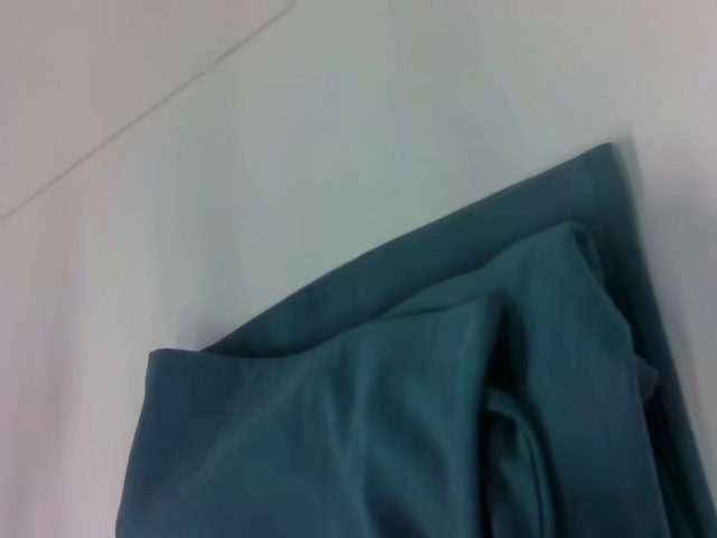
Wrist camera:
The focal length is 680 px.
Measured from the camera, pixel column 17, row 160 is 68.3 cm away.
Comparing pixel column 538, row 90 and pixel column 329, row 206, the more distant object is pixel column 329, row 206.
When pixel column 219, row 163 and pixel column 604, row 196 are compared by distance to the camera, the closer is pixel column 604, row 196.
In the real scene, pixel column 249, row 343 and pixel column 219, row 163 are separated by 13.0 cm, point to point.
